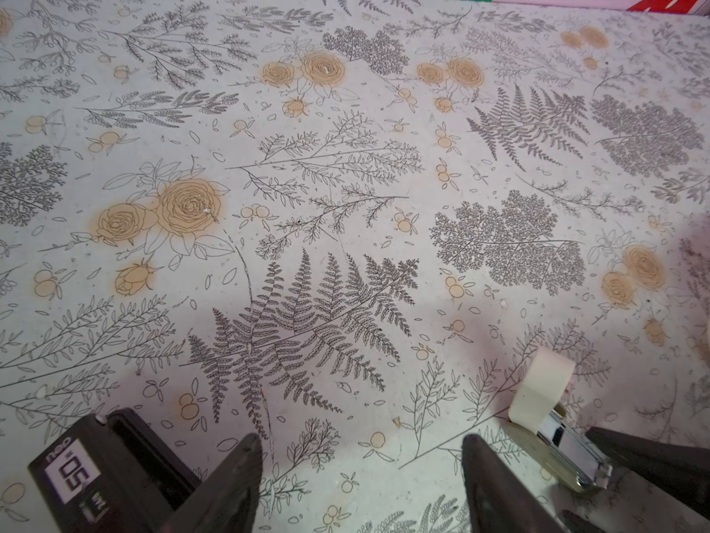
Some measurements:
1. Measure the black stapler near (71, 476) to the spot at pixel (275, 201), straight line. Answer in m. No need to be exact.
0.17m
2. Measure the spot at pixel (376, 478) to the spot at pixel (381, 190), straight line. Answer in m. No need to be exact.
0.19m
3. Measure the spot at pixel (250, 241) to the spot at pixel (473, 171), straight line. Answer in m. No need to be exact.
0.19m
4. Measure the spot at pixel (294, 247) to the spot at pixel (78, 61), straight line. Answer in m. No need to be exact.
0.22m
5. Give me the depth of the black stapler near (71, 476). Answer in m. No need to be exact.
I'd estimate 0.12m.
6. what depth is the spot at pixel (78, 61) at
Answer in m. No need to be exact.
0.25m.
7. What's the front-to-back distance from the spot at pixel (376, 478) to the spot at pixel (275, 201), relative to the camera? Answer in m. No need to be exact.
It's 0.06m deeper.
